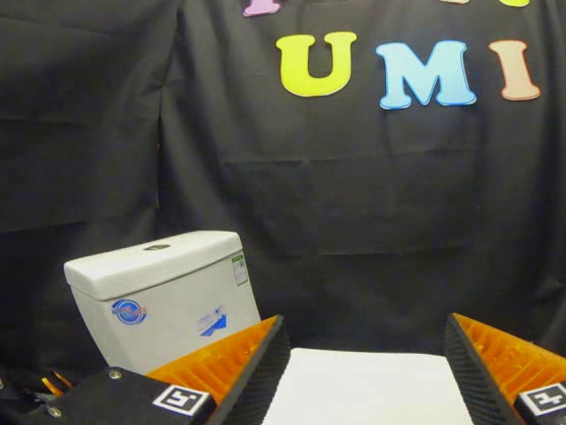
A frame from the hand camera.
I'd like the distance from the camera to the surface at <195, 164>.
=> 1254 mm
How far off is the surface at <163, 109> from whoever took this picture?
=> 1290 mm
The surface at <227, 309> and the surface at <260, 205>: which of them is farther from the lens?
=> The surface at <260, 205>
What's the distance from my viewpoint to the surface at <97, 183>?
=> 1090 mm
what depth is the surface at <518, 60> at
=> 882 mm
Where along the depth axis is the surface at <312, 314>, counting from the camera?
=> 1171 mm
How far apart, point to point, are the surface at <227, 309> and the surface at <97, 183>?
=> 844 mm
